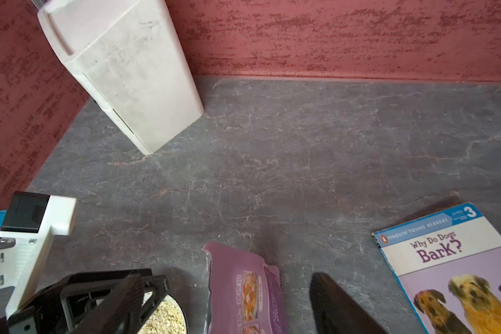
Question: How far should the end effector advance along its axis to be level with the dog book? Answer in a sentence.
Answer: In the pointing direction, the distance still to close between the jaws and the dog book is 14.6 cm.

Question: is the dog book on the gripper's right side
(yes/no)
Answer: Yes.

